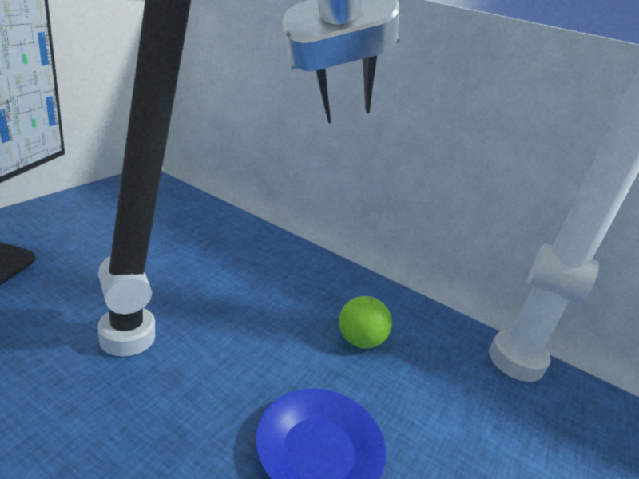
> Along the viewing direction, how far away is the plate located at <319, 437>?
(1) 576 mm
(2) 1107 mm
(1)
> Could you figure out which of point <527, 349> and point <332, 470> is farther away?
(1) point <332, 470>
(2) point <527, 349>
(2)
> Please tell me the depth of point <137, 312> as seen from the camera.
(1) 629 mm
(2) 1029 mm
(1)
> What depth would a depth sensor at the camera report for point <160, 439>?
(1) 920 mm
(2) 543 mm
(2)
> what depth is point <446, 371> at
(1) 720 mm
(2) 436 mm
(1)
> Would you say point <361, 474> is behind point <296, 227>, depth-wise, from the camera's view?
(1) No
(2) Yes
(1)
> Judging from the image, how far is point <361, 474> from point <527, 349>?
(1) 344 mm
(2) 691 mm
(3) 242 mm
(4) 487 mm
(1)
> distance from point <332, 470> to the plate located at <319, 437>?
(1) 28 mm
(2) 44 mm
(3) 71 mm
(2)
